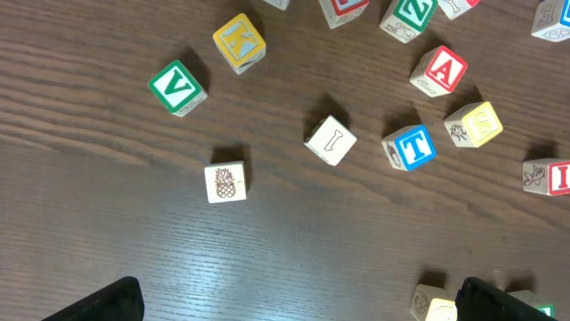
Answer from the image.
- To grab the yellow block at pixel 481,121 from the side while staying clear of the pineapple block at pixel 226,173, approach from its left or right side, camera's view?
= right
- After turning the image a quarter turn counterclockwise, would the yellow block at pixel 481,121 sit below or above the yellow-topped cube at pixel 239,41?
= above
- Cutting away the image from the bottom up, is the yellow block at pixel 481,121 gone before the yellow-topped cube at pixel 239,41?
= yes
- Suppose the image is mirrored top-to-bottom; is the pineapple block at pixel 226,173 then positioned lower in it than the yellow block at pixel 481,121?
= no
